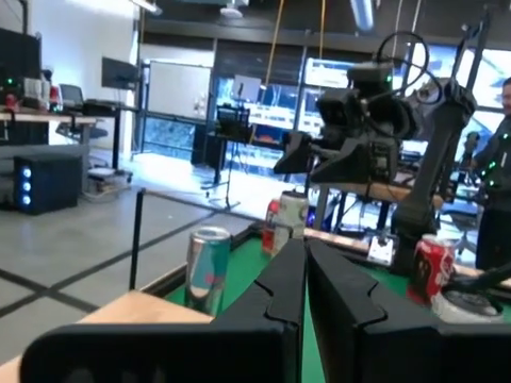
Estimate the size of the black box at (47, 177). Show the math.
Actual span ≈ 48.8 cm
Edge pixels: (47, 154), (47, 212)
Span in pixels = 212 − 154 = 58 px
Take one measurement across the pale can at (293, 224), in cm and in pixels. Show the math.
Actual span ≈ 5.5 cm
Edge pixels: (277, 222), (305, 226)
Span in pixels = √((305 − 277)² + (226 − 222)²) = 28 px
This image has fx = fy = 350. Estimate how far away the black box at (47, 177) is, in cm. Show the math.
Distance = focal length × actual span ÷ span in pixels = 350 × 48.8 ÷ 58 = 294.5 cm
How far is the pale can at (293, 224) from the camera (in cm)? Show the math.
Distance = focal length × actual span ÷ span in pixels = 350 × 5.5 ÷ 28 = 68.8 cm
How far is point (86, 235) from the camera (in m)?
2.73
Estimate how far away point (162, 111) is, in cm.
413.6
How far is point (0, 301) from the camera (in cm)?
173.6
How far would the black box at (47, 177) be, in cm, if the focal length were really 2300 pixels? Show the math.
Distance = focal length × actual span ÷ span in pixels = 2300 × 48.8 ÷ 58 = 1935.2 cm
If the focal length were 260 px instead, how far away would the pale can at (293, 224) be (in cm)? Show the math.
Distance = focal length × actual span ÷ span in pixels = 260 × 5.5 ÷ 28 = 51.1 cm
